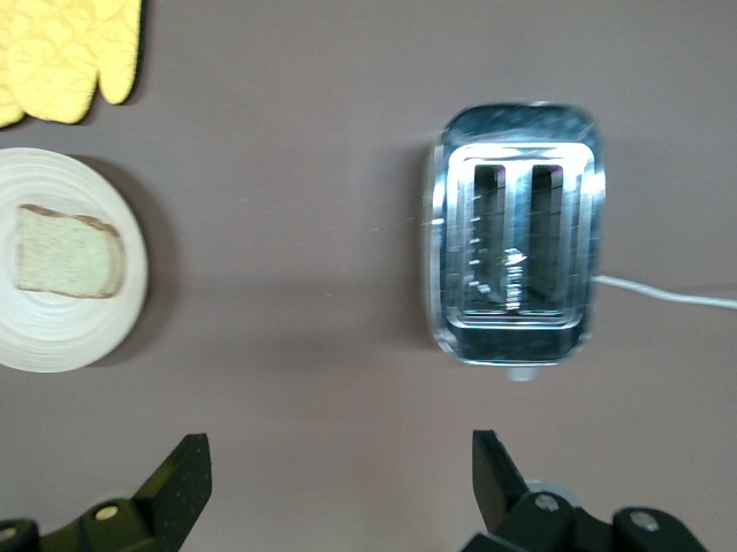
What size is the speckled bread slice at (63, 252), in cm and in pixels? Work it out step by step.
Physical size: about 14.3 cm
Edge pixels: (19, 246), (124, 261)
Size in pixels = sqrt((124 - 19)^2 + (261 - 246)^2) = 106 px
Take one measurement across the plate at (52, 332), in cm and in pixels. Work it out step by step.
Physical size: about 28.7 cm
Edge pixels: (74, 160), (74, 368)
Size in pixels = 368 - 160 = 208 px
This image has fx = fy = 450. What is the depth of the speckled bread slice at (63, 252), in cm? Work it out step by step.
Distance from the camera = focal length * physical size / size in pixels = 450 * 14.3 / 106 = 60.7 cm
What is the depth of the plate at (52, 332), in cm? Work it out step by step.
Distance from the camera = focal length * physical size / size in pixels = 450 * 28.7 / 208 = 62.1 cm
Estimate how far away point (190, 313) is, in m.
0.628
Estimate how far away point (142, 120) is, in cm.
59.4
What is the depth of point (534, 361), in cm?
42.6
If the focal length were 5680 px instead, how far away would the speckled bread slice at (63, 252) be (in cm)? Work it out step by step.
Distance from the camera = focal length * physical size / size in pixels = 5680 * 14.3 / 106 = 766.3 cm
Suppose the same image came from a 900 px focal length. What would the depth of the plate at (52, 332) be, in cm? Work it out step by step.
Distance from the camera = focal length * physical size / size in pixels = 900 * 28.7 / 208 = 124.2 cm
